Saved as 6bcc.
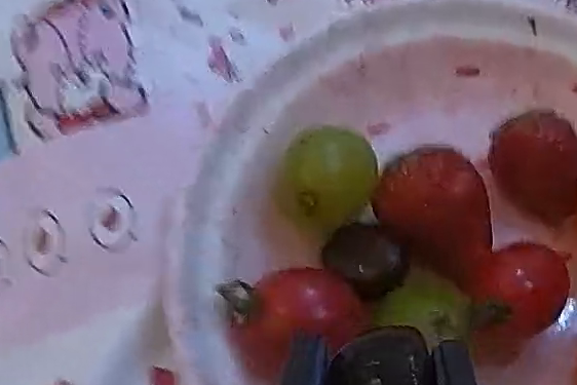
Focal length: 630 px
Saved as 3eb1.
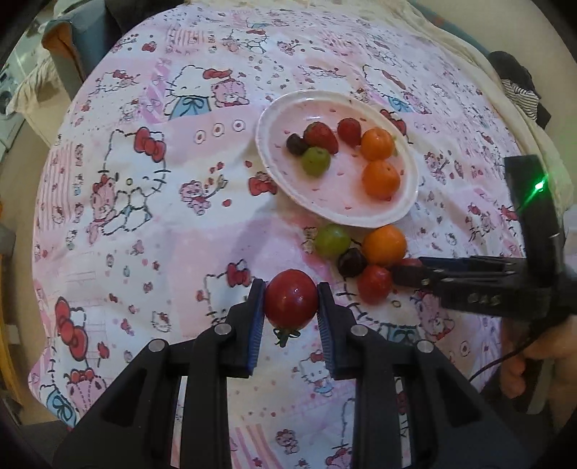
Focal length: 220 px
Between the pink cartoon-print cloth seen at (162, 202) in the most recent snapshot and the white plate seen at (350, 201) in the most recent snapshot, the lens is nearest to the pink cartoon-print cloth.
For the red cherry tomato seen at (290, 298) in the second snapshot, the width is 30 millimetres.
